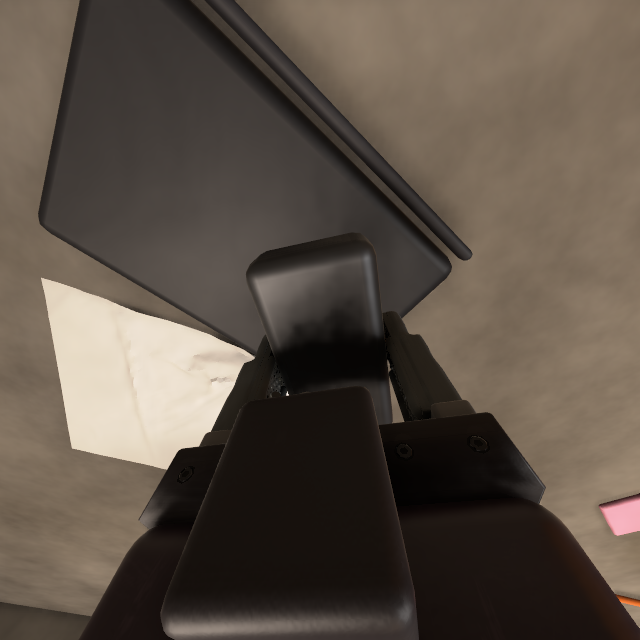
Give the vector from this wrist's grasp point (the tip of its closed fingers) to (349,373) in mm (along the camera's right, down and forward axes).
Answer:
(8, 15, -31)

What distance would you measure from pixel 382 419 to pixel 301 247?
0.356 ft

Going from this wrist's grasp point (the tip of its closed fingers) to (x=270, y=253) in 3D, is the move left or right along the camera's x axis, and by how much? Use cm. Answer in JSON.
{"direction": "left", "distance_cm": 3.2}

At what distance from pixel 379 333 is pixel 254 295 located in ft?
0.202

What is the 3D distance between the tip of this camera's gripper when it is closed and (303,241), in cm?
14.1

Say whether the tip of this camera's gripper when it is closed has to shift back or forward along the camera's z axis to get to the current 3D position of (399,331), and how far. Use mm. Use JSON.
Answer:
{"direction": "back", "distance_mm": 33}

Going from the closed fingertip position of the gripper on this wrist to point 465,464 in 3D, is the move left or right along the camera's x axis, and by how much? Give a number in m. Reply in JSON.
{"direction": "right", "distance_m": 0.026}

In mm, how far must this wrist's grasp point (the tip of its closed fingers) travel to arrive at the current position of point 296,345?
44

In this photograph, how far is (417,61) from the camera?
21.3 centimetres

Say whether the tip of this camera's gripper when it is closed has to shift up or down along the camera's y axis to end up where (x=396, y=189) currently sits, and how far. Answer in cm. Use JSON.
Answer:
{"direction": "up", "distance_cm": 13.2}

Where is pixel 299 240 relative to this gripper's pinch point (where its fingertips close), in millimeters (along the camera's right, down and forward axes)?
(-30, -98, 98)

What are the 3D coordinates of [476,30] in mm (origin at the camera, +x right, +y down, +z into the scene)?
(133, -247, 204)

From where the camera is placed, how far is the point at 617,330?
34.2 cm

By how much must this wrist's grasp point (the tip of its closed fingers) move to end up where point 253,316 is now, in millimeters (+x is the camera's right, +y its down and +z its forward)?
(-92, -18, 143)

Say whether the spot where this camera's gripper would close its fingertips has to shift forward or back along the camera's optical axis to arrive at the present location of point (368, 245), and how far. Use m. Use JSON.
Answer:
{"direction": "back", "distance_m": 0.059}

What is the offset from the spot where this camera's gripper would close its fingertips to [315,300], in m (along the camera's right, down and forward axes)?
(-0.010, -0.022, -0.051)

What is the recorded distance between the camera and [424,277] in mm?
273

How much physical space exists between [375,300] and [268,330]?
53 mm

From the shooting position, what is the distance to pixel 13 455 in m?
0.514

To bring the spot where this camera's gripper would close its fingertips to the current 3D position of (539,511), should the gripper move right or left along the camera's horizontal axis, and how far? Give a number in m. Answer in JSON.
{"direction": "right", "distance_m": 0.034}
